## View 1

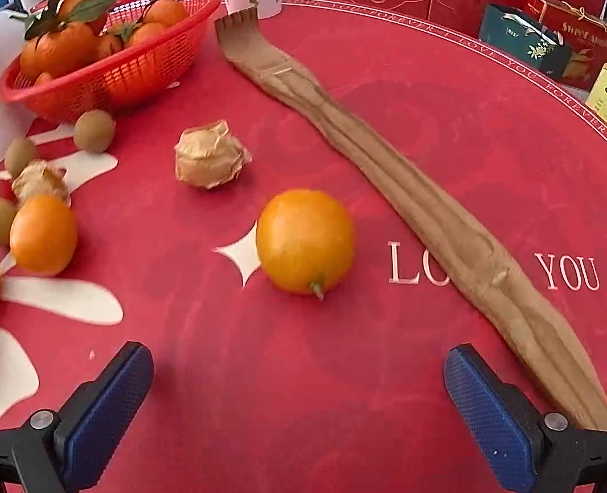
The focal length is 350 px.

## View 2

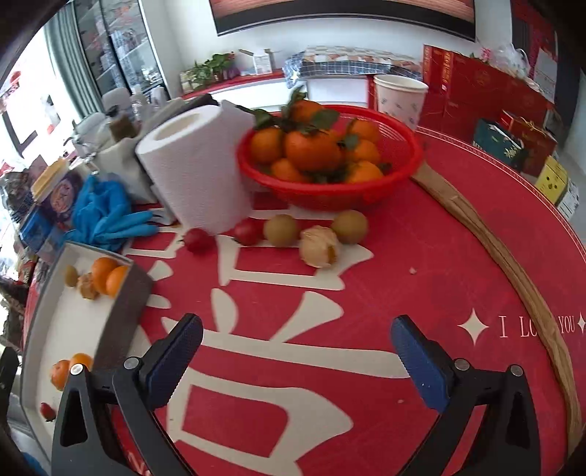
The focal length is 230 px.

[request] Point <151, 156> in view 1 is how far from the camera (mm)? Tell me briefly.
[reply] Estimated at 170 mm.
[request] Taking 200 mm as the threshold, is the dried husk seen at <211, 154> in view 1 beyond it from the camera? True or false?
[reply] false
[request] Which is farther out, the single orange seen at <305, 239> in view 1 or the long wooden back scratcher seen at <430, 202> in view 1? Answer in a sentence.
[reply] It would be the long wooden back scratcher.
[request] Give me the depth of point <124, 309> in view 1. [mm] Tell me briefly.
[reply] Roughly 124 mm.
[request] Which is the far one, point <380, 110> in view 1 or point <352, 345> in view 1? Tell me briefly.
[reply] Farther: point <380, 110> in view 1
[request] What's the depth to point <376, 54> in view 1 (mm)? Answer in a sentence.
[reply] I'd say 226 mm.
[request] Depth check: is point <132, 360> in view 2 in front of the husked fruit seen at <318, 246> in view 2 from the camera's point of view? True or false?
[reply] true
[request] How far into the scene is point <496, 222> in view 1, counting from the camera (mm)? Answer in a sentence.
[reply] I'd say 144 mm.
